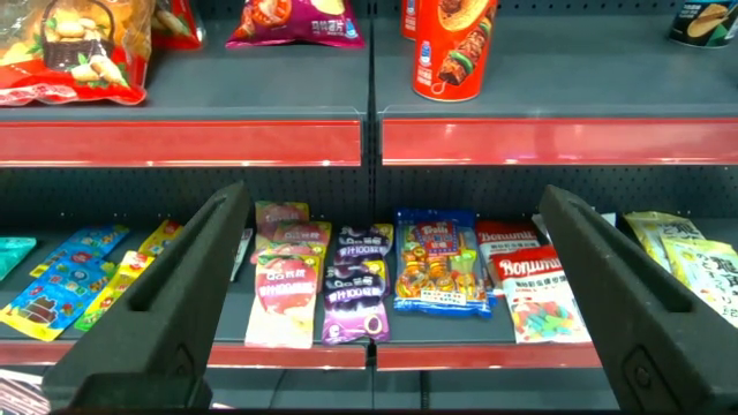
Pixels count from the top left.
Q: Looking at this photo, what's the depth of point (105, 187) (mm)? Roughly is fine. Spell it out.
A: Seven hundred forty-seven millimetres
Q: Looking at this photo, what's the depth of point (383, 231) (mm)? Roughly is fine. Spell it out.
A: Seven hundred fifty-six millimetres
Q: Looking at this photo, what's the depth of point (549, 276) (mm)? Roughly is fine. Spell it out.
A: Six hundred fifty-one millimetres
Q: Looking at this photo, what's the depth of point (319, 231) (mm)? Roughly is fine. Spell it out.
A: Seven hundred fifty-nine millimetres
